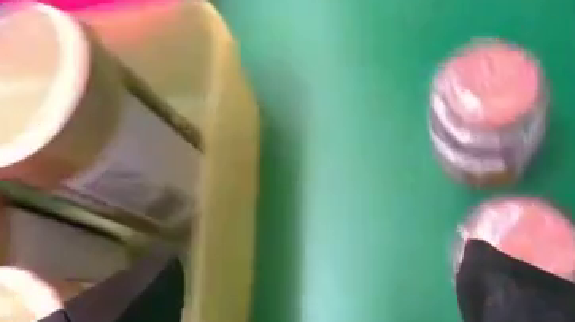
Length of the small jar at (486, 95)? Around 6 cm
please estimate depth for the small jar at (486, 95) Around 20 cm
